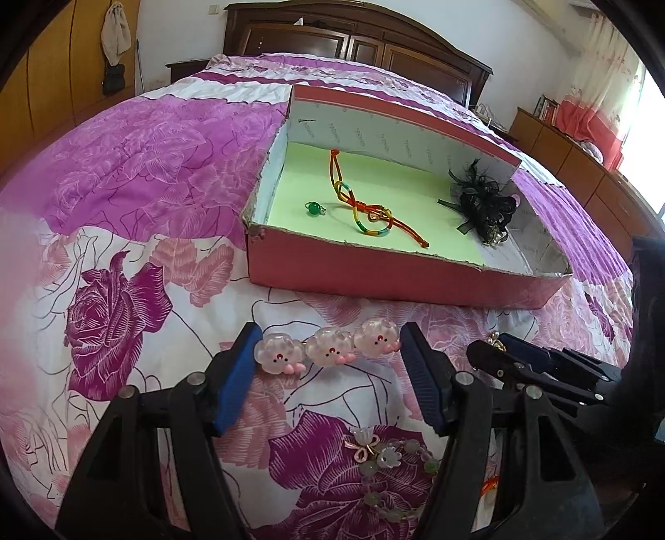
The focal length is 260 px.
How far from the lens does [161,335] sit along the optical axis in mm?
107

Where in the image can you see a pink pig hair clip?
(328, 351)

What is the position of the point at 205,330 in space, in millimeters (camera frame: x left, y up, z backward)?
(63, -34, -118)

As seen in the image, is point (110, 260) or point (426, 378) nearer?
point (426, 378)

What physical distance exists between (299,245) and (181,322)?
7.5cm

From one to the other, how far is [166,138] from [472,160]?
358 millimetres

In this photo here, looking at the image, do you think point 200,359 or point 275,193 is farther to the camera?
point 275,193

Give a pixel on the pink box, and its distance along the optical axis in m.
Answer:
[373, 278], 0.139 m

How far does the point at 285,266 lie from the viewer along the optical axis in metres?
0.133

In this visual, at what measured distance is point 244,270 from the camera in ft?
0.489

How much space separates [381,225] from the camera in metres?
0.207

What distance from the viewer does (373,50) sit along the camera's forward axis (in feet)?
4.253

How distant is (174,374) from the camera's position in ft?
0.318

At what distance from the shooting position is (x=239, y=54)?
123.6 cm

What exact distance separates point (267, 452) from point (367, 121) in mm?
263

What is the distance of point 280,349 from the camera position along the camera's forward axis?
0.102 meters

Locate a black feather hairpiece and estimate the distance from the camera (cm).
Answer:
[484,205], 22.6 cm

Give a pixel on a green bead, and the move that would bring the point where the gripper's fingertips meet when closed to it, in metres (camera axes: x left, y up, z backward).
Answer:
(314, 209), offset (0.011, 0.079, -0.067)

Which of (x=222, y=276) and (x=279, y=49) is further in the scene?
(x=279, y=49)

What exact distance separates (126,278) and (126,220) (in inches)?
2.74

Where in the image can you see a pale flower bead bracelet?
(382,460)

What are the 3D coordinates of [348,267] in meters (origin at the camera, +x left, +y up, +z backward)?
(-0.010, -0.001, -0.132)
